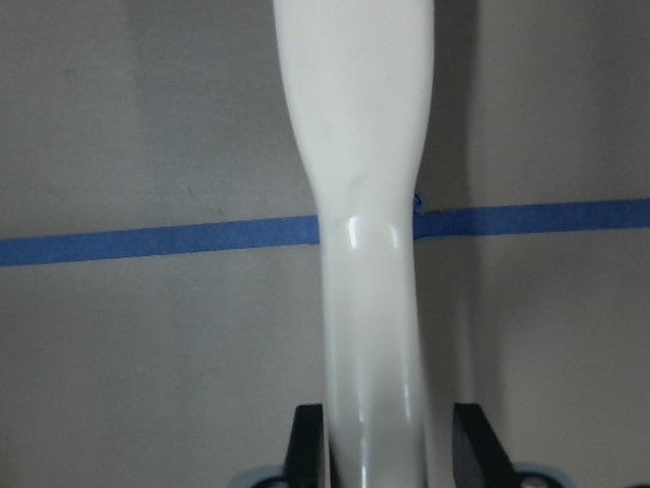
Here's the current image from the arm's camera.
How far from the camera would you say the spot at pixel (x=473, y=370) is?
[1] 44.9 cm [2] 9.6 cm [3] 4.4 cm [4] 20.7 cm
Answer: [4]
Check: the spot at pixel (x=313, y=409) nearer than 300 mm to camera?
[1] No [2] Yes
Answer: [2]
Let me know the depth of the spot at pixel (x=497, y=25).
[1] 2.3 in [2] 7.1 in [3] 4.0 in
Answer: [2]
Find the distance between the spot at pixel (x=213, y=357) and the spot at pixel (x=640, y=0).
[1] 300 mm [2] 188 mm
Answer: [2]
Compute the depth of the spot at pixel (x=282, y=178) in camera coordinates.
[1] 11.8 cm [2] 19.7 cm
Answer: [2]
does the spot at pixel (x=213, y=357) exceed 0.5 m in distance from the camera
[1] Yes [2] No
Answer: [2]
